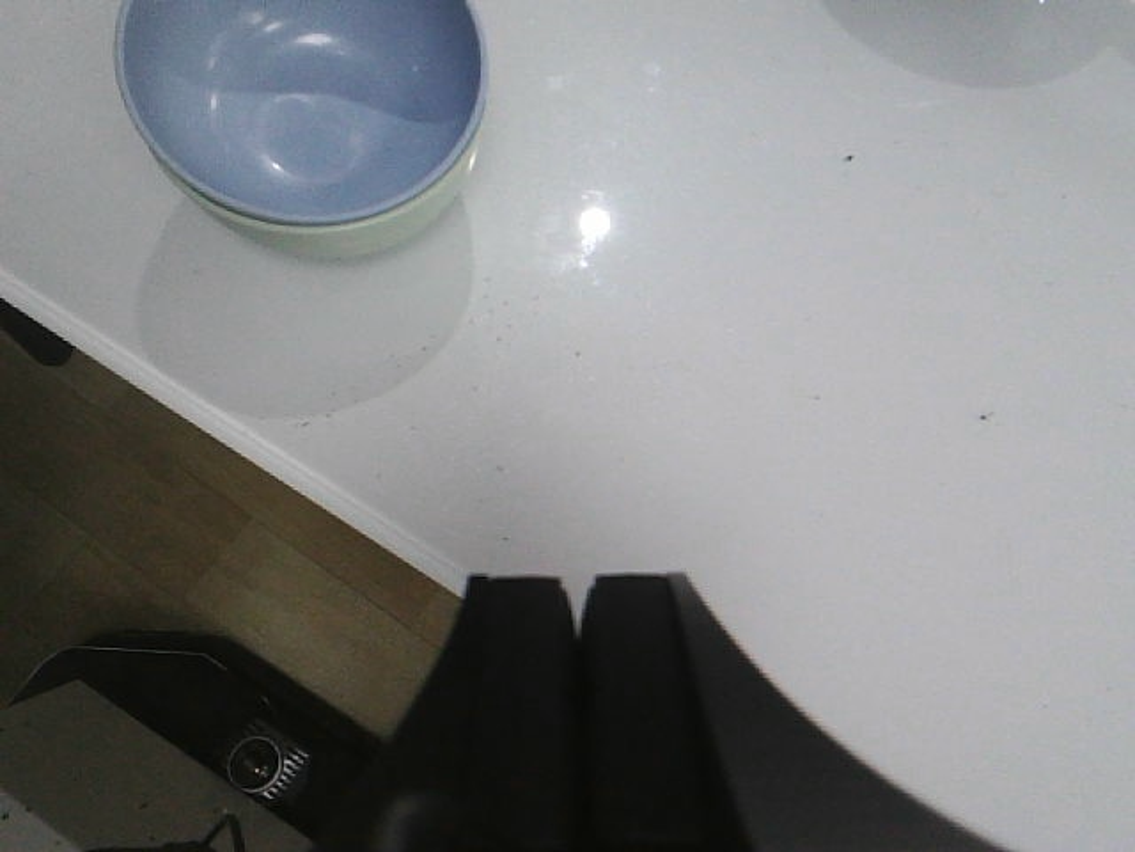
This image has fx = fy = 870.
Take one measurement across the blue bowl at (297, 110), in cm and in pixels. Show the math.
Actual span: about 12.7 cm
Opposite edges: (130, 112), (481, 112)
Span in pixels = 481 - 130 = 351 px
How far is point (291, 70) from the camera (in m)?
0.384
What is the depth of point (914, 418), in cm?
37.3
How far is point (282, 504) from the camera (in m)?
1.109
